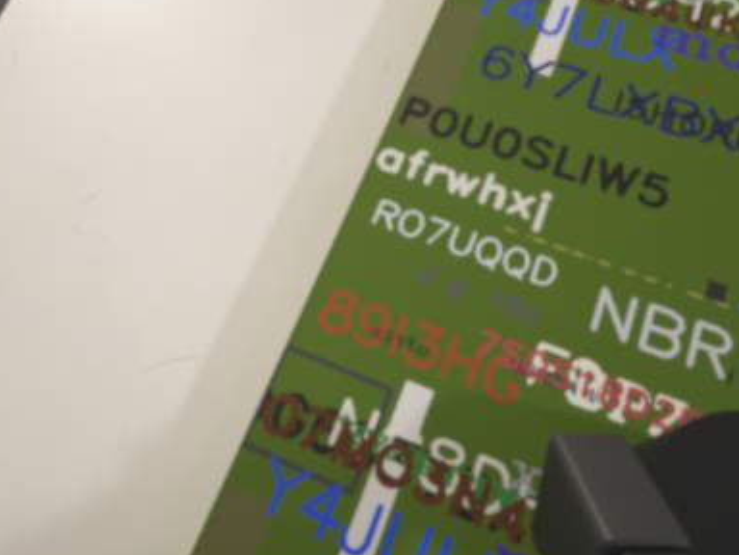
Distance, point (341, 428) to the book at (572, 272)? Answer in a sentence. Answer: The distance is about 5.4 cm.
I need to know: is the book at (572, 272) over 7 cm from the camera? True or false? Answer: true
Find the distance between point (726, 101) and the camera. Tell me briefly. Answer: Maybe 16.3 cm.
Let me know the depth of point (305, 197). Tell me briefly. Answer: Close to 16.6 cm.
I'd like the distance from the camera to point (341, 428). Tell me briefly. Answer: Depth: 13.4 cm.
Say the depth of point (278, 214). Answer in a sentence. Answer: It's 16.5 cm away.
